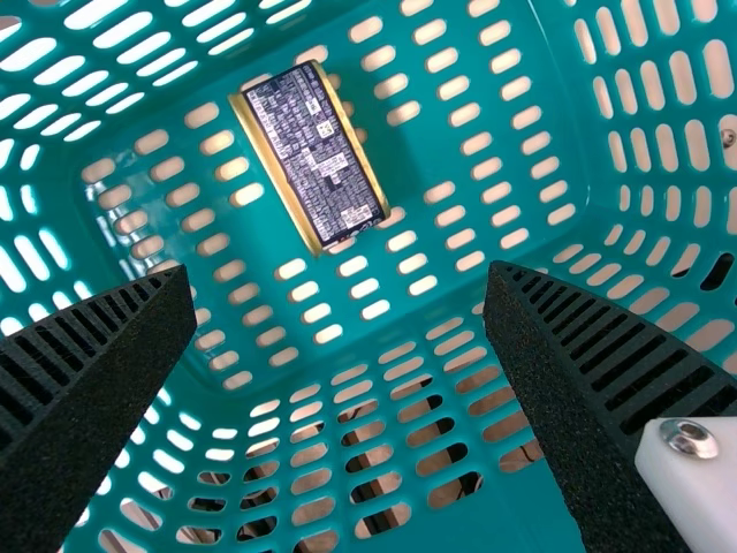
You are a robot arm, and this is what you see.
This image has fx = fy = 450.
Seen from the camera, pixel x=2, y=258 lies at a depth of 0.222 metres.
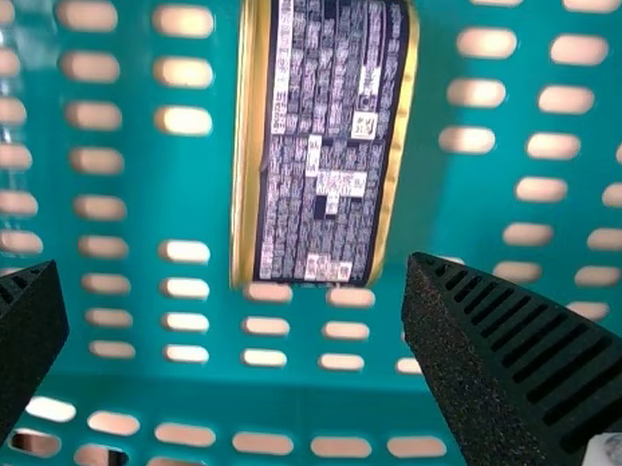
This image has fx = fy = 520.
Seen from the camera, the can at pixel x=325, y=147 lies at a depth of 0.157 metres.
